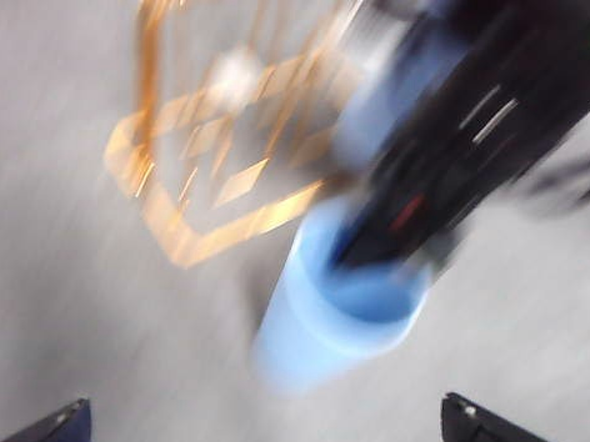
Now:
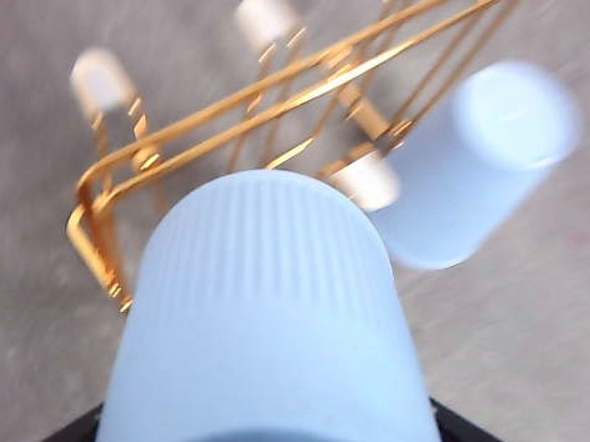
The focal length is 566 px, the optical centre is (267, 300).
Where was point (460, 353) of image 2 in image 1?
hidden
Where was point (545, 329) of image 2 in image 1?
[498, 240]
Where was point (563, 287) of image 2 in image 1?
[511, 213]
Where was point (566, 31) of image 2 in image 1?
hidden
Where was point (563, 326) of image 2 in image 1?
[513, 240]
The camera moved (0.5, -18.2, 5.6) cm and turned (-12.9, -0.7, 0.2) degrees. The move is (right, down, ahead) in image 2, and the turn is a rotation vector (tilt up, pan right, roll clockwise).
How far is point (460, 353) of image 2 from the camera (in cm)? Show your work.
In image 1: hidden, so can't triangulate
Estimated depth ≈ 39.5 cm
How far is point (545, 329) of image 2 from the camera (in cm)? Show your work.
In image 1: (498, 240)
Lens distortion: small
Corrected for the turn = (498, 240) rotated by (12.9, 0.7, -0.2) degrees = (518, 104)
Disparity in y = 104 − 329 = -225 px
Pixels from centre = 104 − 300 = -196 px
Depth = (focal length × move down − pixels from centre × move ahead) ÷ disparity = (566 × (-18.2) − (-196) × 5.6) ÷ (-225) = (-10301.2 − (-1097.6)) ÷ (-225) = -9203.6 ÷ (-225) = 40.9 cm
